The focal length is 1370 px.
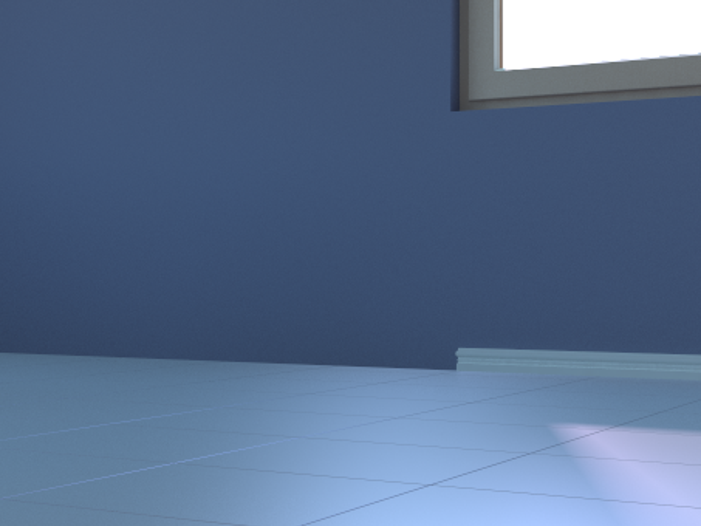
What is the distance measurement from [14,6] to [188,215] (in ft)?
3.29

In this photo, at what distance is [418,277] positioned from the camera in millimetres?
3839

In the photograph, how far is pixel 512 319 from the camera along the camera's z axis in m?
3.71

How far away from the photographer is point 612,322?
3.58m

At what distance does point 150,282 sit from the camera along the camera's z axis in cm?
427

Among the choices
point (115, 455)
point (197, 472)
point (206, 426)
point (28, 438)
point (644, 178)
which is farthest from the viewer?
point (644, 178)

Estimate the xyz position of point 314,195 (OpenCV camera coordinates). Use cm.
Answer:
(-10, -20, 400)

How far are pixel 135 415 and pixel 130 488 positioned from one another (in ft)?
2.87

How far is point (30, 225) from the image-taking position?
450 centimetres

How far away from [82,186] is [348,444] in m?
2.49

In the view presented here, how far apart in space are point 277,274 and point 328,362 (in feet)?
1.01

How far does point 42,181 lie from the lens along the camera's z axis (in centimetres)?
448

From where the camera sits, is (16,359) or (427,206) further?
(16,359)

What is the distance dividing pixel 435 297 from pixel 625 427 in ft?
4.81

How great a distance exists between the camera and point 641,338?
3545 mm

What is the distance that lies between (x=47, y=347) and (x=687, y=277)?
2.09 meters

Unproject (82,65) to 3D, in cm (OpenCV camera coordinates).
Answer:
(-87, -64, 440)

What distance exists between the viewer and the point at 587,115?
362 cm

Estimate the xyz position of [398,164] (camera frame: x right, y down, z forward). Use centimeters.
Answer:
(13, -28, 387)

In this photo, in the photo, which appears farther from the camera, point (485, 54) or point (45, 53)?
point (45, 53)

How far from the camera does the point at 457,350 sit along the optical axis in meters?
3.78

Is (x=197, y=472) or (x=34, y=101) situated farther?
(x=34, y=101)

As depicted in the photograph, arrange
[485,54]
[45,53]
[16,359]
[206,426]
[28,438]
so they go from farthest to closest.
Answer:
[45,53], [16,359], [485,54], [206,426], [28,438]
